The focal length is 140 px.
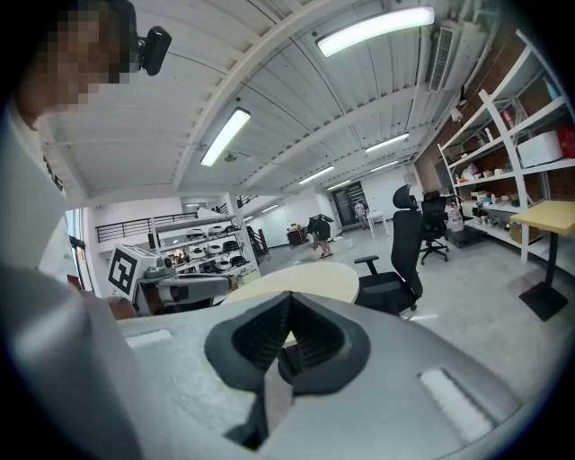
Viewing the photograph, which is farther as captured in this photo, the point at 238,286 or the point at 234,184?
the point at 234,184

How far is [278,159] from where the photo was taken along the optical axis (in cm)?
279.3

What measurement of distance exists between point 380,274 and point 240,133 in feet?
8.461

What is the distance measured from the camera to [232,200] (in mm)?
3346

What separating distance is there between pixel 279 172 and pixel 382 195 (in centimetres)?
396.5

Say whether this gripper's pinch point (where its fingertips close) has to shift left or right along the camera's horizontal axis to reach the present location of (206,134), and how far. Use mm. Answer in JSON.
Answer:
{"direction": "left", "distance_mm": 1226}

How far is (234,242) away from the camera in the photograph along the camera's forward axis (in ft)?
9.252

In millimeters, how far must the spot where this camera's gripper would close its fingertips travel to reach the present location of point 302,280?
853

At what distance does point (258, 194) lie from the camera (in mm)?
4105

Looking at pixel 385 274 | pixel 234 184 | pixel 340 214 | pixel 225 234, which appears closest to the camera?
pixel 385 274

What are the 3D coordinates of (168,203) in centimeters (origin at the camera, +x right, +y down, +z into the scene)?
(-642.5, -128.4, 555.8)

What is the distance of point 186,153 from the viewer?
1493 mm

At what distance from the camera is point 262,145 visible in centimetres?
226.5

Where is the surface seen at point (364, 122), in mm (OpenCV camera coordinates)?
(1468, -2150, 2154)

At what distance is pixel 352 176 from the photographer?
4.785 metres

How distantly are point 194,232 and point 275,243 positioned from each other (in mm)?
3628

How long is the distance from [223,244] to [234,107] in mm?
2423

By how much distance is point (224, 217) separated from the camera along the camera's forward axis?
2748 millimetres

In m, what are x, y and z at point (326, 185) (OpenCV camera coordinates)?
(1.380, -1.711, 5.208)

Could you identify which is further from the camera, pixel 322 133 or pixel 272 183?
pixel 272 183

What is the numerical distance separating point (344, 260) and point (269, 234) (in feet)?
11.042

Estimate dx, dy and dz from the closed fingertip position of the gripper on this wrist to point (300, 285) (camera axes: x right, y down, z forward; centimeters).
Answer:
(6.1, 31.7, 73.1)

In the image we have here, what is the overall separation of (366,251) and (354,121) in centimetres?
276.5

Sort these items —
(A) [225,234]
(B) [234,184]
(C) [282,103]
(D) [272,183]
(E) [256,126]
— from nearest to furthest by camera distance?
1. (C) [282,103]
2. (E) [256,126]
3. (A) [225,234]
4. (B) [234,184]
5. (D) [272,183]

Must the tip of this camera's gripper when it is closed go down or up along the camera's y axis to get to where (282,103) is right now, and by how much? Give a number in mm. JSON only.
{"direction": "up", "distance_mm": 1734}

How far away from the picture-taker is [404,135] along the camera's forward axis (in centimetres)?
213.5

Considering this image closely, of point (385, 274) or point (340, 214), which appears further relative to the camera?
point (340, 214)
